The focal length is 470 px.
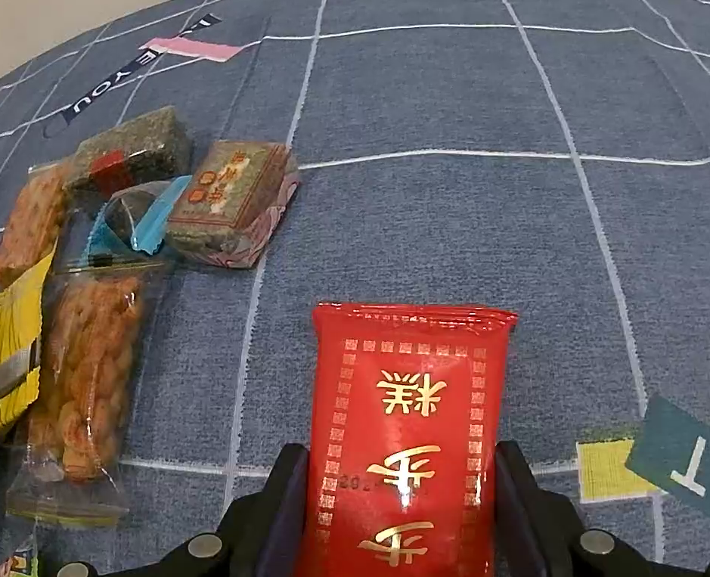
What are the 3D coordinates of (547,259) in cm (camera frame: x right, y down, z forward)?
(6.6, -1.1, 15.2)

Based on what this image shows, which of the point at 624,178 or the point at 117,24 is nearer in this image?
the point at 624,178

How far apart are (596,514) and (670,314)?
7.4cm

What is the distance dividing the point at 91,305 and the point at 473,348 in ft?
0.42

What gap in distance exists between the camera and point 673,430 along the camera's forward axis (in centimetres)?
11.2

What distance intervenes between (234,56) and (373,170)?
158 mm

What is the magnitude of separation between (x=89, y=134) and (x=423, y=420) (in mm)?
276

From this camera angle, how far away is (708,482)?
0.331 feet

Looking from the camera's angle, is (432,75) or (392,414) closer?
(392,414)

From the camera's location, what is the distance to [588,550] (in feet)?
0.21

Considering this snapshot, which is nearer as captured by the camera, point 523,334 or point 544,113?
point 523,334

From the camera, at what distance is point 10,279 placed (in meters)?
0.18

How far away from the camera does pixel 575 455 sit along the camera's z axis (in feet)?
0.38

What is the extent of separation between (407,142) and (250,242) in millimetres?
81

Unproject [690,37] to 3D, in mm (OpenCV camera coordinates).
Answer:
(230, -190, 234)

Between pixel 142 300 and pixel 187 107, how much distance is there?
0.474 feet

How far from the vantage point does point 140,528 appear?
124 mm

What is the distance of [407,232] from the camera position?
0.550 ft

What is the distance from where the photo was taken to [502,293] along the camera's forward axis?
148 mm

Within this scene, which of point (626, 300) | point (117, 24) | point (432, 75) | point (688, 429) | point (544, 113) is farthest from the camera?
point (117, 24)

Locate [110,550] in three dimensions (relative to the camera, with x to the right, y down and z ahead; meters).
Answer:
(-0.083, 0.082, 0.120)

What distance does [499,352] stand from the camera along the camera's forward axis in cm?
12.4

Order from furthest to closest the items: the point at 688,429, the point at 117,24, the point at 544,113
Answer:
the point at 117,24 > the point at 544,113 > the point at 688,429
